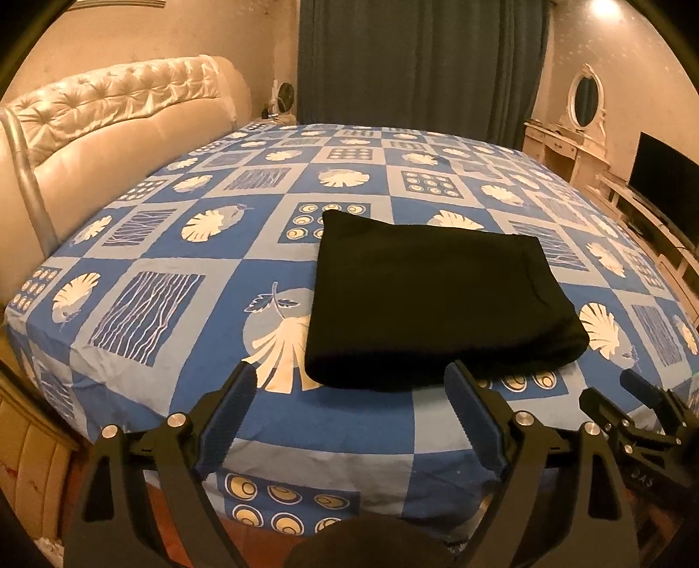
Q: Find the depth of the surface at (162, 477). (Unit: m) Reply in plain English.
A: In camera coordinates, the surface at (162, 477) has a depth of 0.042m.
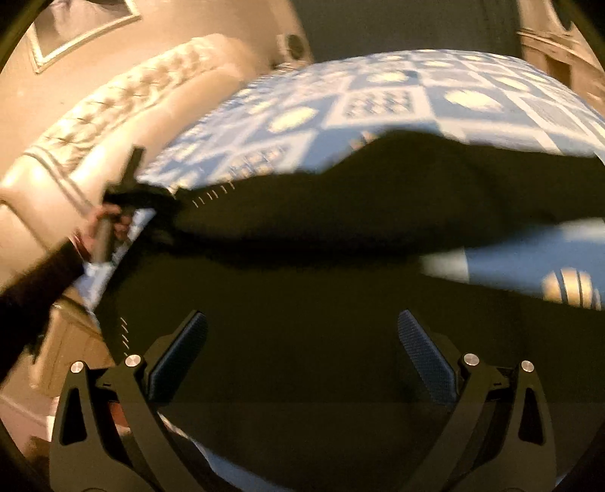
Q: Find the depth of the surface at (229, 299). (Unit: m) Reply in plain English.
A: In camera coordinates, the surface at (229, 299) has a depth of 0.220m.
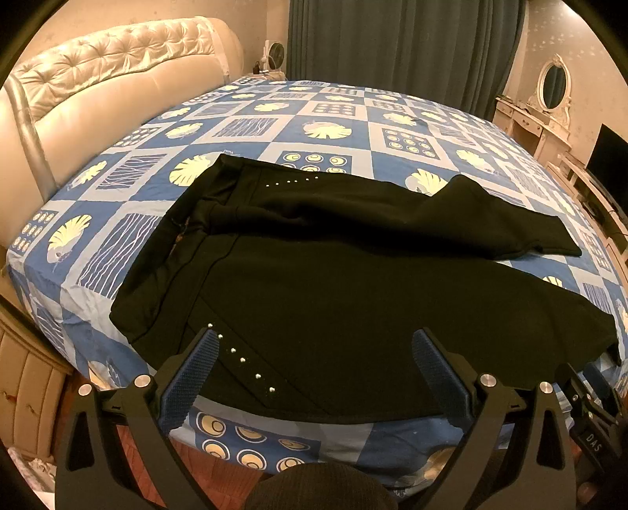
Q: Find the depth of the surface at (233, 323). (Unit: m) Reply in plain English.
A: In camera coordinates, the surface at (233, 323) has a depth of 0.200m.
